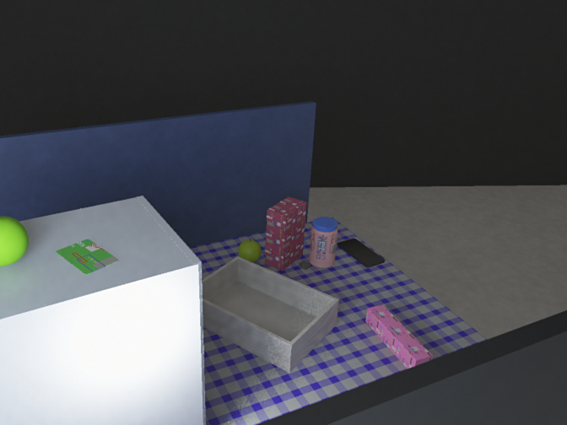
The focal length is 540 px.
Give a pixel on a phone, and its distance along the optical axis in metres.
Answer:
(360, 252), 1.572 metres

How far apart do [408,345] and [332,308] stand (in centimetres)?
18.3

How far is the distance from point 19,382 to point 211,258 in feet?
2.79

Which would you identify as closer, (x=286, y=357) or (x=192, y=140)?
(x=286, y=357)

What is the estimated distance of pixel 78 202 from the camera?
1.52m

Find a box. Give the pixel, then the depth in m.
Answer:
(396,336), 1.195 m

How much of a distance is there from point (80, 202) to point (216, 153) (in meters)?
0.43

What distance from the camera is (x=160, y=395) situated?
32.76 inches

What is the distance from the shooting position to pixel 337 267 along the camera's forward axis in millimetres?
1509

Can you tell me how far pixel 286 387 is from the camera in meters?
1.10

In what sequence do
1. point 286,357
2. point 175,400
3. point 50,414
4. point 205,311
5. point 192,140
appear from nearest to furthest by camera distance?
point 50,414 → point 175,400 → point 286,357 → point 205,311 → point 192,140

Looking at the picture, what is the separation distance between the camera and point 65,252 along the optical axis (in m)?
0.77

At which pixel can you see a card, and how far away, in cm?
[87, 256], 76.7 cm

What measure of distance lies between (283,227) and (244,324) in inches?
13.36

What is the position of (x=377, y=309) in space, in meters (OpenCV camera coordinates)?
(0.221, 0.230, 1.278)

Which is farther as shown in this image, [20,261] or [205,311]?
[205,311]

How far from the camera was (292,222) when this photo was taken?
144.2 cm

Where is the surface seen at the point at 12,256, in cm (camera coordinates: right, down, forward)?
(-37.0, 6.1, 71.5)

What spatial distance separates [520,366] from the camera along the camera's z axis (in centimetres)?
45.8

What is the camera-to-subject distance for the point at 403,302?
4.530 feet
